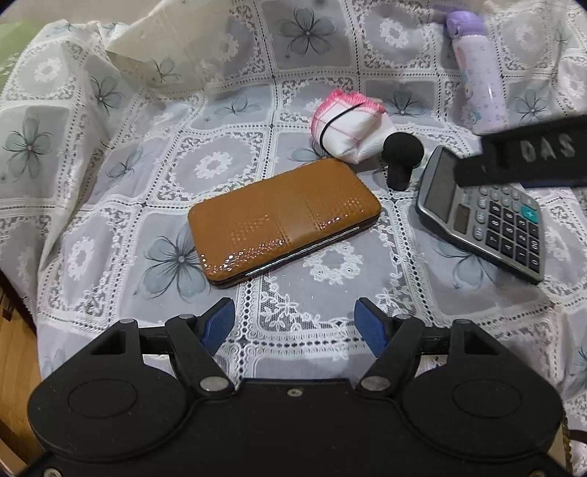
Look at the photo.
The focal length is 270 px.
camera range to the flat brown case at <284, 219> (millimeters) ... 210
distance camera to the surface at <225, 53> (millimeters) ... 323
camera depth of the lilac bottle at <477, 69> (millimeters) ... 259
point-to-point distance the flat brown case at <284, 219>–the grey calculator at <488, 224> (millimeters) ... 180
the surface at <119, 121> vs the surface at <408, 367> depth delta (millimeters) ... 267
measured depth of the surface at <457, 95> (millimeters) ... 322
nearer the camera, the surface at <215, 130> or the grey calculator at <488, 224> ... grey calculator at <488, 224>
